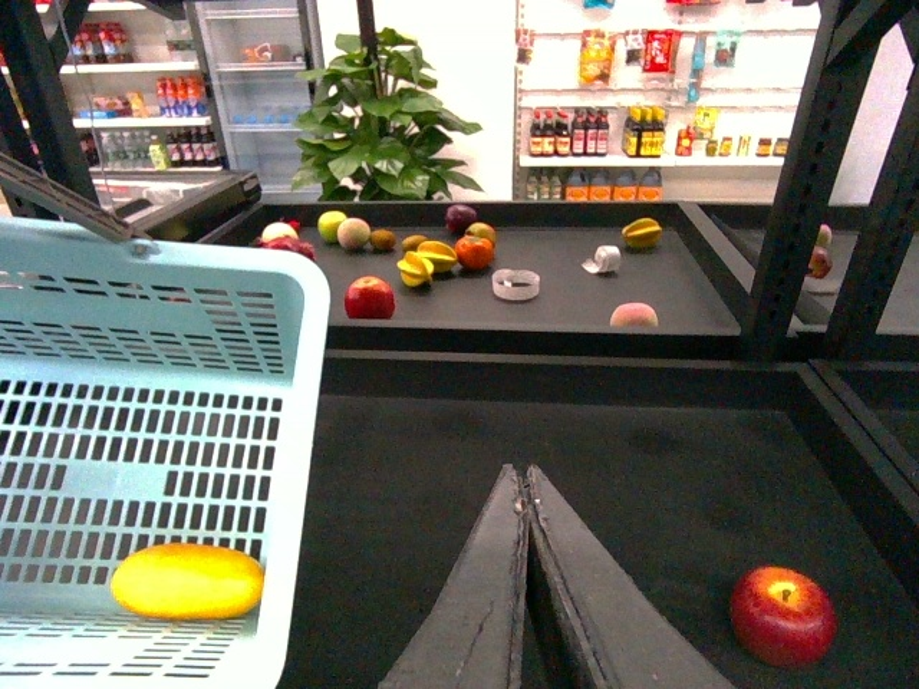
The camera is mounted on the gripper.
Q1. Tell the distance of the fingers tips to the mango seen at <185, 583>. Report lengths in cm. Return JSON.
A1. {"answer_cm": 42.4}

